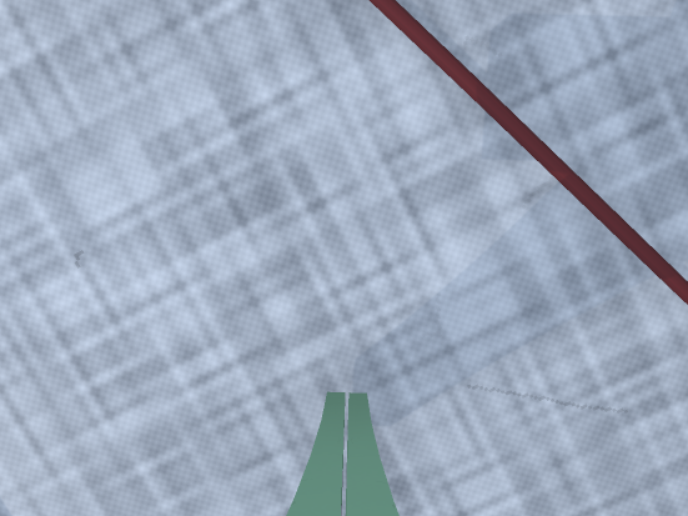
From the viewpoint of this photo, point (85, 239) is 5.6 inches away.
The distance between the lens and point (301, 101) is 5.4 inches.
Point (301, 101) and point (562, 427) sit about 3.7 inches from each other.
